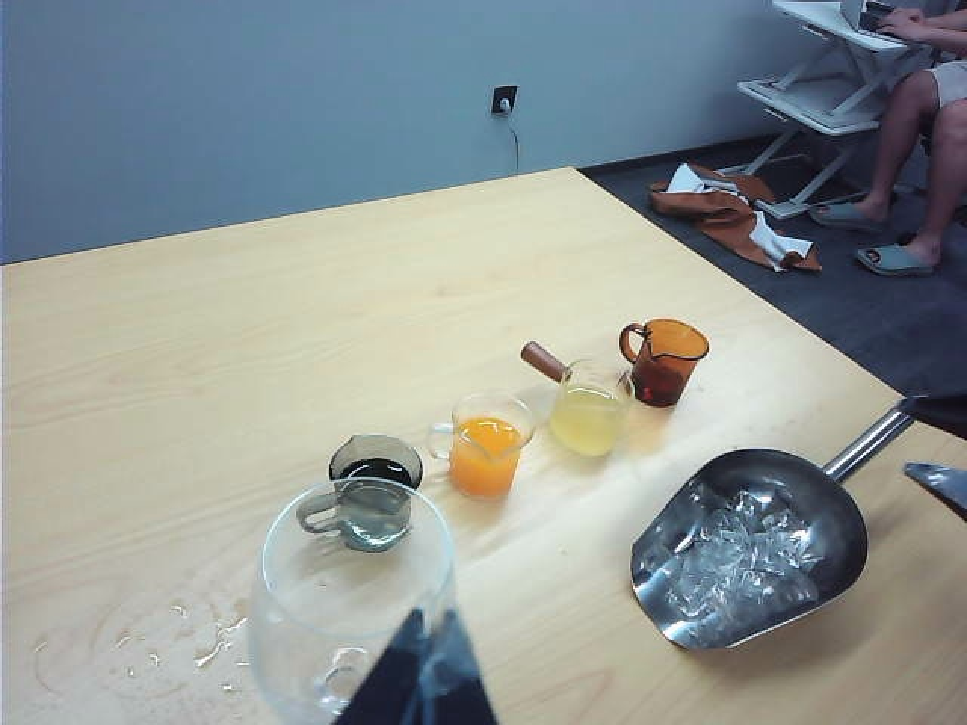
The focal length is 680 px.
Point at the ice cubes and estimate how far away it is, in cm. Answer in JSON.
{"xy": [735, 550], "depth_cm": 47.2}
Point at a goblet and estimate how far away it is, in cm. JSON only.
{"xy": [352, 604], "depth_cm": 43.3}
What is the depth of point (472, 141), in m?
2.33
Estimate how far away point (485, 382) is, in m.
0.61
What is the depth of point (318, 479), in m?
0.50
